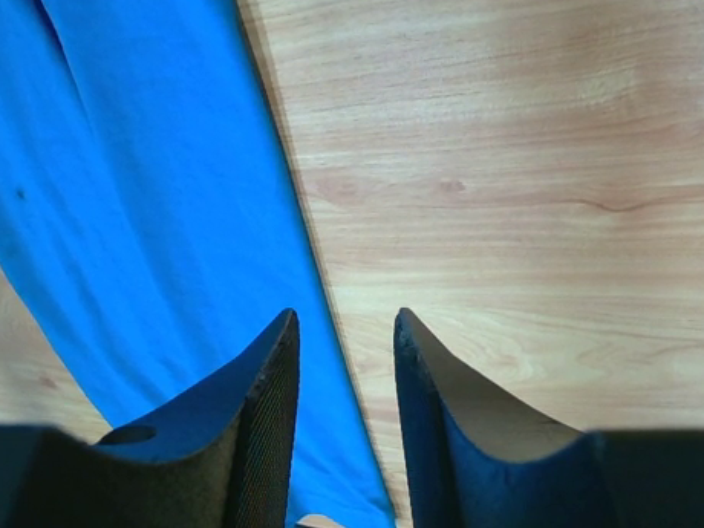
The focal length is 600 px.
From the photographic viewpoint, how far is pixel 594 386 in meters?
0.260

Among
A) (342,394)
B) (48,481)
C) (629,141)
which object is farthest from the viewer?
(342,394)

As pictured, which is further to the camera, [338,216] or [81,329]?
[81,329]

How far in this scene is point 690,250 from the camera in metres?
0.209

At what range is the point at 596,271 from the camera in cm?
22.8

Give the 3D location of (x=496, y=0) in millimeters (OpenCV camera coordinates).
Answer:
(46, -84, 186)

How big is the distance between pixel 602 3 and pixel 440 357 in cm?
13.1

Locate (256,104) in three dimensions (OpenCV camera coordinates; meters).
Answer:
(-0.038, -0.064, 0.235)

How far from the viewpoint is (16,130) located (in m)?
0.298

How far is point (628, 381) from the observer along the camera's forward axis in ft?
0.826

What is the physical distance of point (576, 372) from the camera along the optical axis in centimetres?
26.0

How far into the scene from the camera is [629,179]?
203 millimetres

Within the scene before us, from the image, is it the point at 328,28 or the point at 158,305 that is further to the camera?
the point at 158,305

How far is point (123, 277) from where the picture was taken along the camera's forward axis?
1.101ft

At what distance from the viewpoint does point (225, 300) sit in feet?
1.030

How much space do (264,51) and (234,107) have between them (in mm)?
26

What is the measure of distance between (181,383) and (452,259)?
208 mm

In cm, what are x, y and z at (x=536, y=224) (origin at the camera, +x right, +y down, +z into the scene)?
(7.0, -1.5, 22.6)

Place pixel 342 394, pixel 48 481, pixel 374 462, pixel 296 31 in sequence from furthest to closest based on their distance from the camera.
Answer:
pixel 374 462 → pixel 342 394 → pixel 296 31 → pixel 48 481

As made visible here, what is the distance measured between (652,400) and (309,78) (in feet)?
0.641

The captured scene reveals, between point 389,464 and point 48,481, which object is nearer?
point 48,481

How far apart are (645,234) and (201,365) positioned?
0.825ft

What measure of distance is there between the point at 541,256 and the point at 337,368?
126 mm
